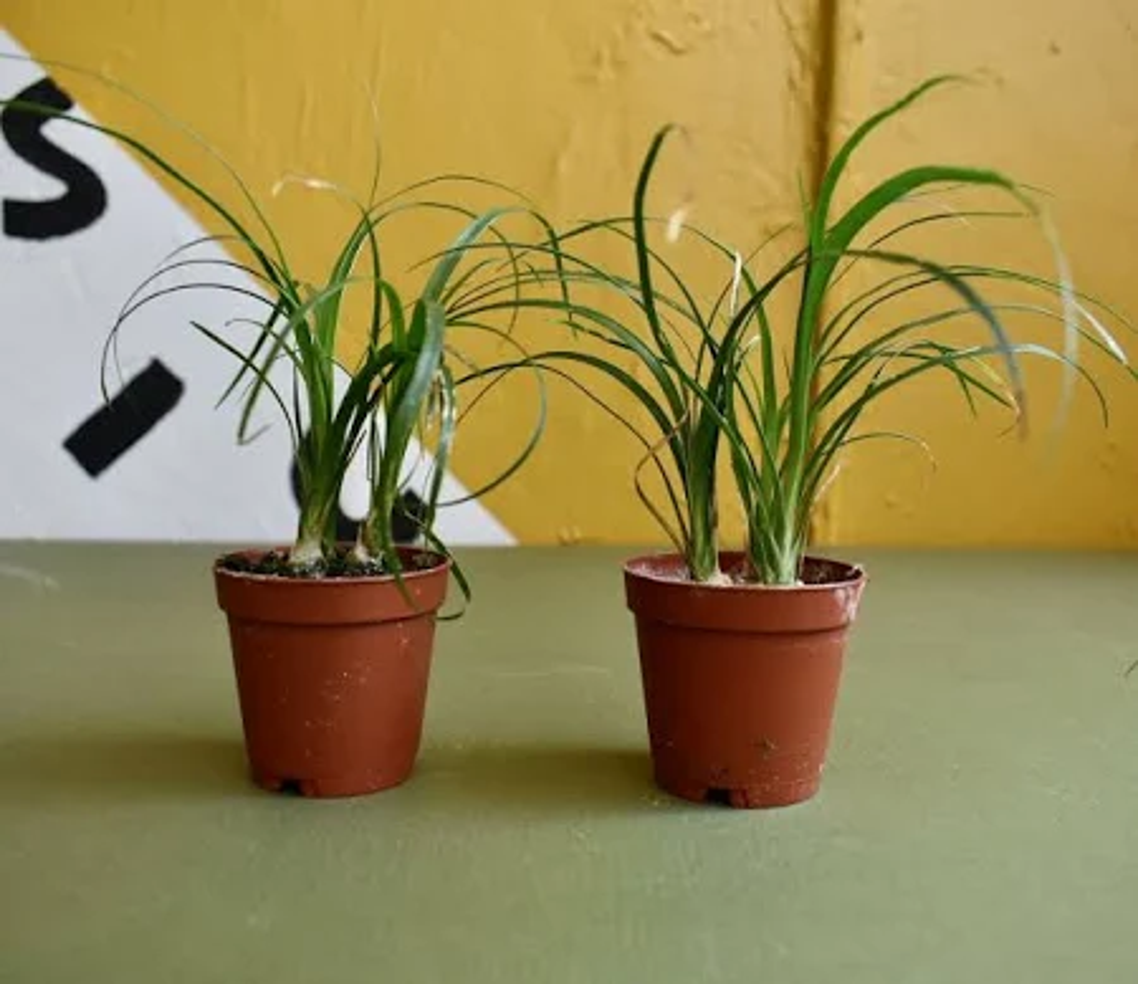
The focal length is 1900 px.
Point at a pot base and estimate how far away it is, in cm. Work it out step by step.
Location: (742, 793)
Opposite edges: (656, 782), (815, 795)
Span in the image = sqrt((815 - 656)**2 + (795 - 782)**2) = 160 px
Real span ~ 3.8 cm
Depth = focal length * real span / span in the image = 1900 * 3.8 / 160 = 45.1 cm
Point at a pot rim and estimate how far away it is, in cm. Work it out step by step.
Location: (739, 588)
Opposite edges: (625, 570), (866, 580)
Span in the image = sqrt((866 - 625)**2 + (580 - 570)**2) = 241 px
Real span ~ 6.0 cm
Depth = focal length * real span / span in the image = 1900 * 6.0 / 241 = 47.3 cm
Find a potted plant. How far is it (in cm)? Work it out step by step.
Location: (780, 448)
Opposite edges: (673, 793), (916, 89)
Span in the image = sqrt((916 - 673)**2 + (793 - 89)**2) = 745 px
Real span ~ 17.9 cm
Depth = focal length * real span / span in the image = 1900 * 17.9 / 745 = 45.7 cm
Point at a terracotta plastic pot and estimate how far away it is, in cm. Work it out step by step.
Location: (739, 679)
Opposite edges: (739, 555), (742, 805)
Span in the image = sqrt((742 - 739)**2 + (805 - 555)**2) = 250 px
Real span ~ 5.9 cm
Depth = focal length * real span / span in the image = 1900 * 5.9 / 250 = 44.8 cm
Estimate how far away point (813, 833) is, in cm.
43.9
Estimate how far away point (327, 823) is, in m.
0.438
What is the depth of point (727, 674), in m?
0.446
